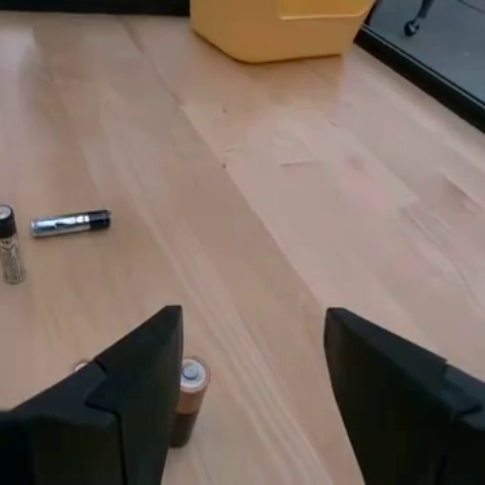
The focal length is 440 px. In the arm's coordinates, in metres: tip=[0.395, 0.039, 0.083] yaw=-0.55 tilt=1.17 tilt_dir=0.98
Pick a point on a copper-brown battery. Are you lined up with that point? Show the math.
Copper-brown battery: at (193, 369)
Going straight down, the gripper lands at: (217, 462)
Offset right in the picture ≈ -0.014 m
Offset up in the picture ≈ 0.009 m
Picture right, in the arm's axes = (cos(yaw), sin(yaw)) = (cos(-0.55), sin(-0.55)) = (0.853, -0.523)
Picture up, in the arm's axes = (-sin(yaw), cos(yaw)) = (0.523, 0.853)
Move = offset right × picture right + offset up × picture up = -0.014 × (0.853, -0.523) + 0.009 × (0.523, 0.853) = (-0.007, 0.015) m
Target = tip + move = (0.395, 0.039) + (-0.007, 0.015) = (0.388, 0.054) m
Distance to move = √((-0.007)² + 0.015²) = 0.017 m
Lined up (within 0.02 m)? 0.017 < 0.02, so yes
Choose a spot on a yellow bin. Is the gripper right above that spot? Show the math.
Yellow bin: at (264, 31)
Going straight down, the gripper lands at: (217, 462)
Offset right in the picture ≈ 0.042 m
Offset up in the picture ≈ 0.393 m
Picture right, in the arm's axes = (cos(yaw), sin(yaw)) = (cos(-0.55), sin(-0.55)) = (0.853, -0.523)
Picture up, in the arm's axes = (-sin(yaw), cos(yaw)) = (0.523, 0.853)
Move = offset right × picture right + offset up × picture up = 0.042 × (0.853, -0.523) + 0.393 × (0.523, 0.853) = (0.241, 0.313) m
Target = tip + move = (0.395, 0.039) + (0.241, 0.313) = (0.636, 0.352) m
Distance to move = √(0.241² + 0.313²) = 0.395 m
Lined up (within 0.02 m)? 0.395 ≥ 0.02, so no
